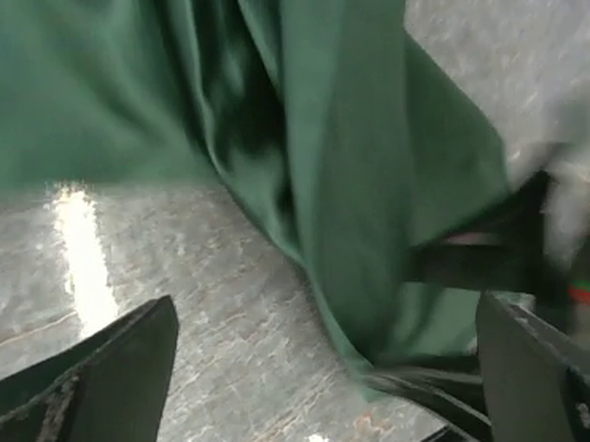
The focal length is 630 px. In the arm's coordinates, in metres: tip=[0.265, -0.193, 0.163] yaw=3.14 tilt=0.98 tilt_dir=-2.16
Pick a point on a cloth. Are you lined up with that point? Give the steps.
Cloth: pixel (143, 15)
Going straight down, the gripper lands at: (100, 243)
Gap right in the image ≈ 0.021 m
Gap up in the image ≈ 0.098 m
Image right, in the arm's axes = (cos(yaw), sin(yaw)) = (cos(3.14), sin(3.14)) = (-1.000, 0.002)
Image up, in the arm's axes = (-sin(yaw), cos(yaw)) = (-0.002, -1.000)
Move = gap right × image right + gap up × image up = 0.021 × (-1.000, 0.002) + 0.098 × (-0.002, -1.000) = (-0.021, -0.098) m
Goal = tip + move = (0.265, -0.193) + (-0.021, -0.098) = (0.244, -0.291) m
Distance to move = √((-0.021)² + (-0.098)²) = 0.100 m
Lined up (within 0.02 m)? 0.100 ≥ 0.02, so no
